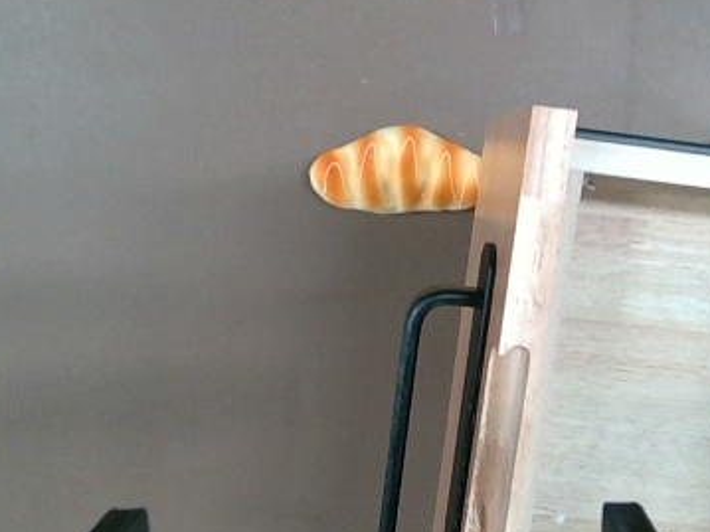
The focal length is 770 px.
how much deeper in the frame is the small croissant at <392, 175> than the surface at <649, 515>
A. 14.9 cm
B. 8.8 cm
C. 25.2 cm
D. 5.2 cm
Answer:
A. 14.9 cm
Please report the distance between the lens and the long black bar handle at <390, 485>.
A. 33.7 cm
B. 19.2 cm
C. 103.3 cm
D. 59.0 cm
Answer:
A. 33.7 cm
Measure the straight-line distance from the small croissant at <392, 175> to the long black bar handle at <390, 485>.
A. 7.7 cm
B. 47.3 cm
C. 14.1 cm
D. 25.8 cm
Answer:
D. 25.8 cm
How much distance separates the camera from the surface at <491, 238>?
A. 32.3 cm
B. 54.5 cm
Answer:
A. 32.3 cm
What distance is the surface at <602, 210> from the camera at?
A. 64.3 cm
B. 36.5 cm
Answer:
B. 36.5 cm
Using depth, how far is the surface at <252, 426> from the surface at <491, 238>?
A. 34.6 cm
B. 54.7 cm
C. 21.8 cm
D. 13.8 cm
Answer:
A. 34.6 cm
